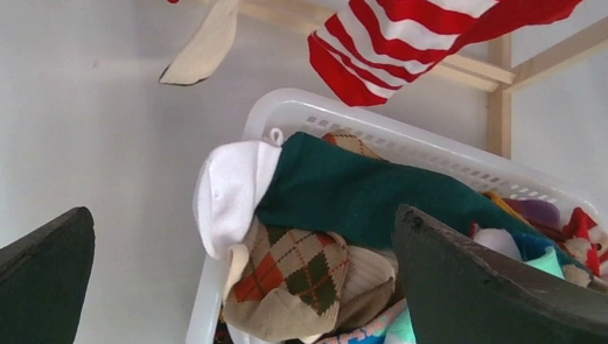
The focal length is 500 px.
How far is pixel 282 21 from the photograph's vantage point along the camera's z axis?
52.1cm

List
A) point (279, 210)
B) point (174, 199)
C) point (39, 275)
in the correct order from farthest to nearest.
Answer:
point (174, 199), point (279, 210), point (39, 275)

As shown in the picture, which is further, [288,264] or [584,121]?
[584,121]

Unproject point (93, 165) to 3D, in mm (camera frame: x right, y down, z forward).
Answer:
(-185, -6, 424)

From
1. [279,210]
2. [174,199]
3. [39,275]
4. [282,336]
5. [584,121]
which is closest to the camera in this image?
[39,275]

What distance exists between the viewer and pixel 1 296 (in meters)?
0.09

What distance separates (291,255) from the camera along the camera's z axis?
0.35 m

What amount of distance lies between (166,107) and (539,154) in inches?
17.00

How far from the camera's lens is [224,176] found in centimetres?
33.7

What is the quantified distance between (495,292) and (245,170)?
0.27 m

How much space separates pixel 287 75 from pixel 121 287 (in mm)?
260

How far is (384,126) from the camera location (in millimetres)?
418

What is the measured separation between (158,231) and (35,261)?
340mm

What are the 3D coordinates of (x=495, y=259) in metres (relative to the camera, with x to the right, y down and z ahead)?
(0.038, 0.017, 0.106)

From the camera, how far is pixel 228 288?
33.5cm

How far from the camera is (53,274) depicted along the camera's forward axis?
0.366 ft

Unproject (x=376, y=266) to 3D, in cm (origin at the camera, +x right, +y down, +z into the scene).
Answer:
(4.7, 6.3, 34.5)

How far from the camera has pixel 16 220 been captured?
0.39 meters

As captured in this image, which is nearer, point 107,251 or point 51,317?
point 51,317

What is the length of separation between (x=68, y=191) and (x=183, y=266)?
11.9cm

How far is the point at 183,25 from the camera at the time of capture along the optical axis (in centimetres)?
48.4

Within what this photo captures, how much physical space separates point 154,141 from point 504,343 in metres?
0.40

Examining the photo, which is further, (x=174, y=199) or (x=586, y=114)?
(x=586, y=114)
